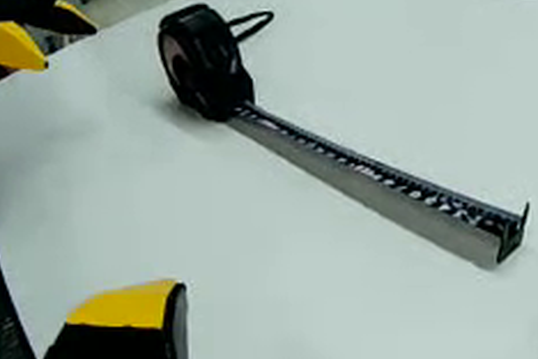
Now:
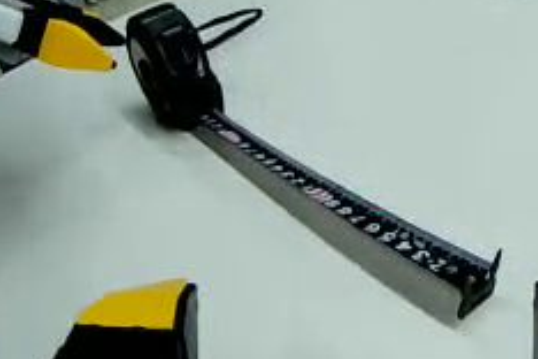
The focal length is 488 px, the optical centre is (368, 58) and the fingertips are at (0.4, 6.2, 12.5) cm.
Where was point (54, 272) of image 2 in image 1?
[105, 254]
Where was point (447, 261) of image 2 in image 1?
[483, 216]
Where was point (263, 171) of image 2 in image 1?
[305, 154]
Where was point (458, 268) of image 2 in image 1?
[493, 222]
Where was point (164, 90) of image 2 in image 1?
[197, 84]
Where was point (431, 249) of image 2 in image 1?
[468, 209]
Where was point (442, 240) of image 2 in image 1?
[477, 201]
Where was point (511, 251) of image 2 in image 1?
[535, 207]
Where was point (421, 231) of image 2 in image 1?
[458, 194]
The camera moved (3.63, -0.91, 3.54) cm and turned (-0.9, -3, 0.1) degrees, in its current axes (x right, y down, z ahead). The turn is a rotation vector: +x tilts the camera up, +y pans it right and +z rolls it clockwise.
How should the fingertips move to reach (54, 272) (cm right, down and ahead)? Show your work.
Match in image 1: (105, 254)
Lens distortion: too large to triangulate
Depth by eye ≈ 21.3 cm
Right of the camera ≈ -17.7 cm
Down from the camera ≈ 12.0 cm
Offset = (right, down, depth) - fingertips = (-17.7, 12.0, 21.3) - (0.4, 6.2, 12.5) = (-18.1, 5.8, 8.8) cm
If I closed now, would that point be between the fingertips? no
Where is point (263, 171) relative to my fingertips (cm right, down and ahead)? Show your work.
Match in image 1: (305, 154)
Lens distortion: small
Corrected for the turn = (305, 154) rotated by (0.9, 3, -0.1) degrees = (331, 146)
Disparity in x = 331 - 263 = 68 px
Pixels from centre = 331 - 368 = -37 px
Depth = (focal length × move right - pixels from centre × move ahead) / disparity = (488 × 3.63 - (-37) × 3.54) / 68 = (1771.44 - (-130.98)) / 68 = 1902.42 / 68 = 28.0 cm
Right of the camera ≈ -6.2 cm
Down from the camera ≈ 6.7 cm
Offset = (right, down, depth) - fingertips = (-6.2, 6.7, 28.0) - (0.4, 6.2, 12.5) = (-6.6, 0.5, 15.5) cm
If I closed now, would that point be between the fingertips? no
